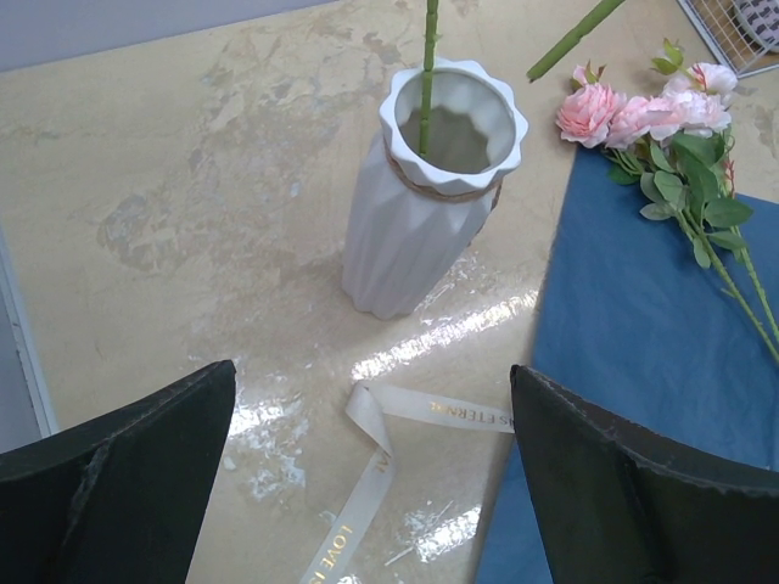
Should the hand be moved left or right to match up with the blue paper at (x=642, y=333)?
right
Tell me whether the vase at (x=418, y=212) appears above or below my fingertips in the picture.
above
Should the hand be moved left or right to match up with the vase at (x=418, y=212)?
right
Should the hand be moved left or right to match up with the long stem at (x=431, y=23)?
right
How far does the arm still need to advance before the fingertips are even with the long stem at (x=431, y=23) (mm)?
137mm
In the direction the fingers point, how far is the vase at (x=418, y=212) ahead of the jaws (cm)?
11.2cm
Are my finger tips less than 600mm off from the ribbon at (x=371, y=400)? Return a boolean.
true
